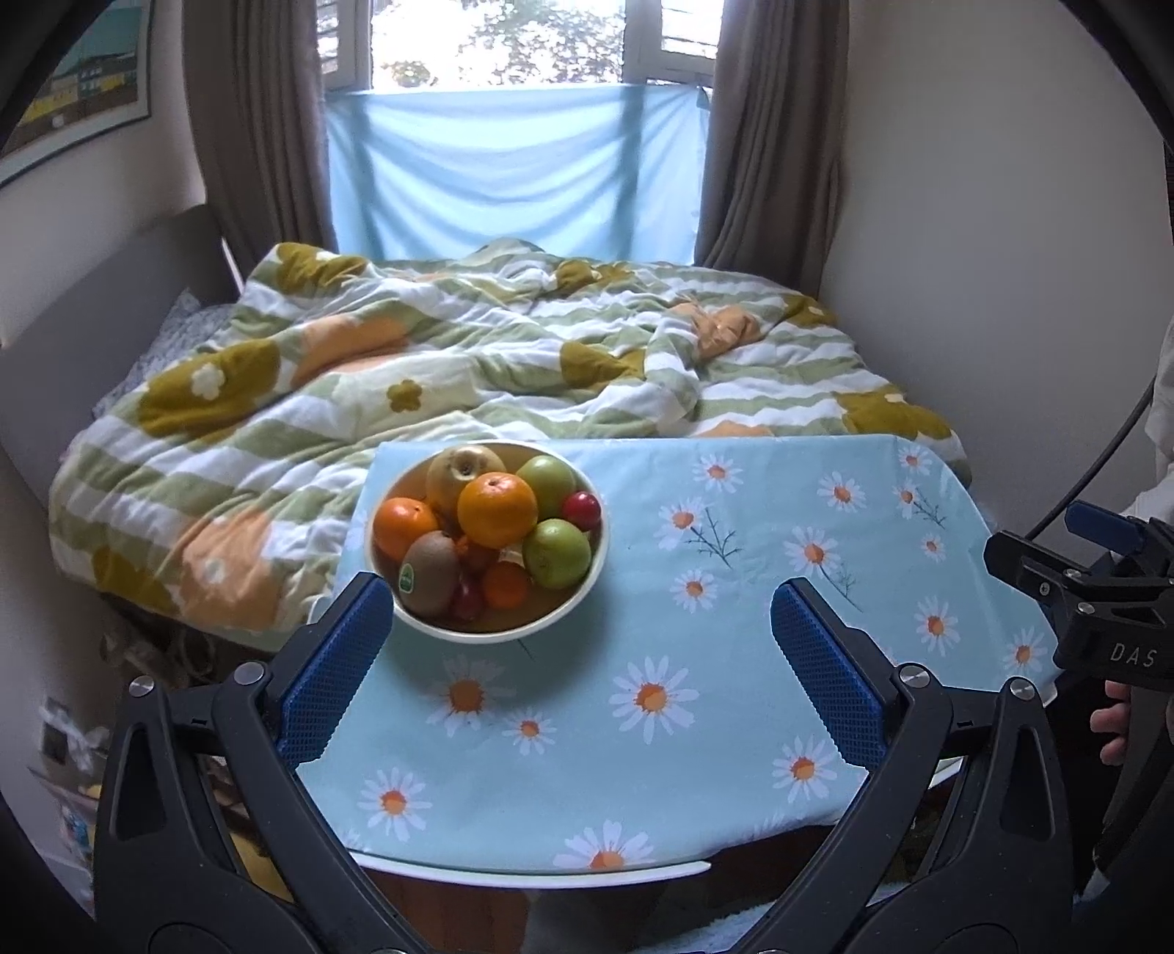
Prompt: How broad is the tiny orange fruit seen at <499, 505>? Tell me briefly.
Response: About 56 millimeters across.

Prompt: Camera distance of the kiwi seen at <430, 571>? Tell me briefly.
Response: About 292 millimeters.

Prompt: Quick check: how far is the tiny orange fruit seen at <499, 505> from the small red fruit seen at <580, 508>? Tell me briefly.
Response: Somewhere around 68 millimeters.

